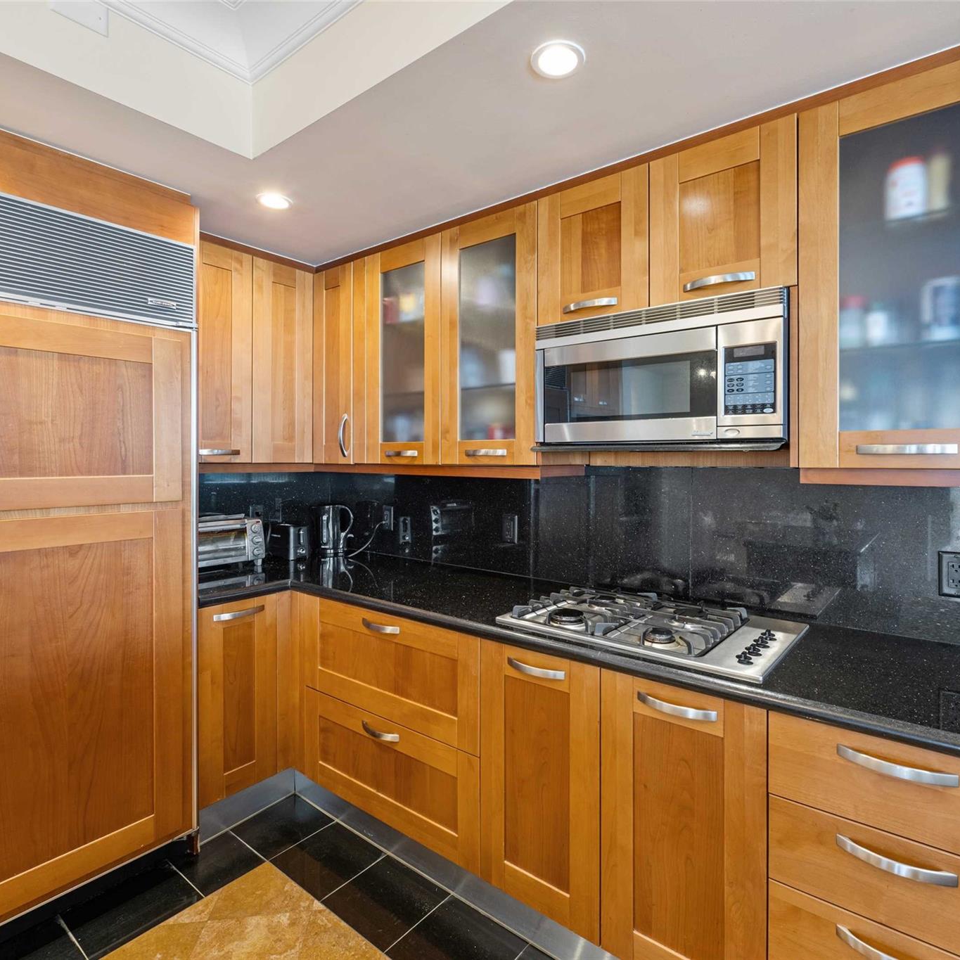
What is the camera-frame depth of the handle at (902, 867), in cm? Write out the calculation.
Opposite edges: (836, 844), (958, 886)
Physical size parallel to the image plane: about 24.0 cm
Size in the image = sqrt((958 - 836)^2 + (886 - 844)^2) = 129 px
Focal length: about 560 px
Distance from the camera = focal length * physical size / size in the image = 560 * 24.0 / 129 = 104.2 cm
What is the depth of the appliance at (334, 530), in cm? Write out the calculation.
Opposite edges: (333, 504), (333, 556)
Physical size parallel to the image plane: about 27.0 cm
Size in the image = 556 - 504 = 52 px
Distance from the camera = focal length * physical size / size in the image = 560 * 27.0 / 52 = 290.8 cm
